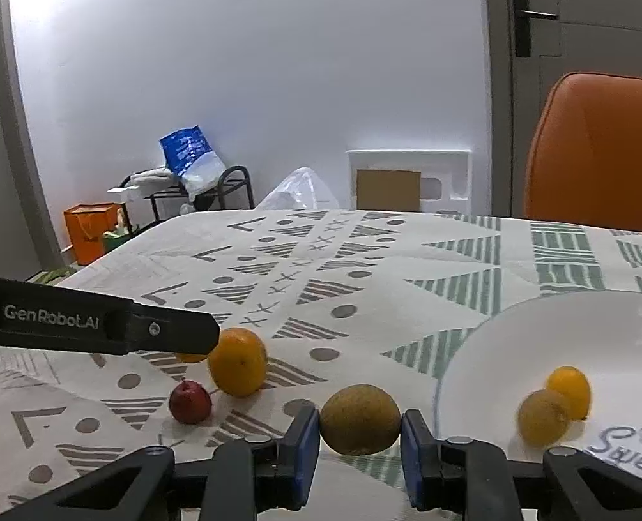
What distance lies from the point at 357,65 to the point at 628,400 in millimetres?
1654

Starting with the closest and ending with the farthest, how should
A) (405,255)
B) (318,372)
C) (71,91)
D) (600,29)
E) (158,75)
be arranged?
(318,372)
(405,255)
(600,29)
(158,75)
(71,91)

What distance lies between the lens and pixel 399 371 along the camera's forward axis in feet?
0.898

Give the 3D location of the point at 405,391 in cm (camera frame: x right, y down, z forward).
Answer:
(4.7, 7.3, 25.6)

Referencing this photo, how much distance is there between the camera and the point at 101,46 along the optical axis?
2069 mm

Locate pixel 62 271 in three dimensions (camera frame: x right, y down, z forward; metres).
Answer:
(-1.531, 0.035, 2.532)

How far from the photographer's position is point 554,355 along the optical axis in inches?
9.39

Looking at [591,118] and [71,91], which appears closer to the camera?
[591,118]

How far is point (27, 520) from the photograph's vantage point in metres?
0.055

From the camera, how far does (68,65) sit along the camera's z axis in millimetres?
2206

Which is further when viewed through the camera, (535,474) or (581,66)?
(581,66)

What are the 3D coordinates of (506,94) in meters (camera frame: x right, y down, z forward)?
(0.620, -0.580, 1.477)

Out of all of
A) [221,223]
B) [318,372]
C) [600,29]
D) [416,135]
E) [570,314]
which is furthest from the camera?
[416,135]

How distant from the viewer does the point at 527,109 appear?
4.813ft

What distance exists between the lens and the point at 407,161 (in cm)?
169.9

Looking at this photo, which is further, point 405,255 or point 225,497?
point 405,255

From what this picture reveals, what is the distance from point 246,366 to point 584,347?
194 millimetres

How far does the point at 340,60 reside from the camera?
1.677 metres

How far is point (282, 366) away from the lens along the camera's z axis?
0.959ft

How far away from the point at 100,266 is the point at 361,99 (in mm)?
1400

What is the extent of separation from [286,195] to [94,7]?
4.960ft

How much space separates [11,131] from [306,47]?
1809 millimetres

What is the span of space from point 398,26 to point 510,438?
5.351 feet
